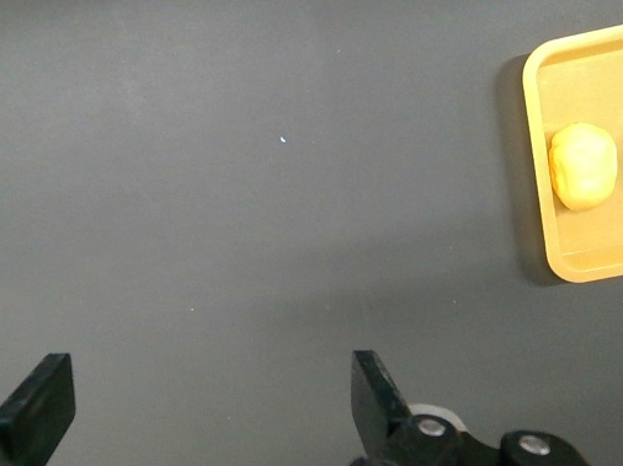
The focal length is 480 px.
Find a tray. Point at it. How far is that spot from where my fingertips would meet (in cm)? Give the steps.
Where the fingertips would meet: at (213, 383), depth ≈ 16.4 cm
Tray: at (578, 78), depth ≈ 51.4 cm
Forward = object depth - fingertip depth = 51.4 - 16.4 = 35.0 cm
Right of the fingertips ≈ 37.4 cm
Down from the fingertips ≈ -19.9 cm
Straight-line distance = sqrt(forward^2 + right^2 + down^2) = sqrt(35.0^2 + 37.4^2 + (-19.9)^2) = 55.0 cm
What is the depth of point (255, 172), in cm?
54.2
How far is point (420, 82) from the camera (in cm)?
52.3
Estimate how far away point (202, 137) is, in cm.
53.9
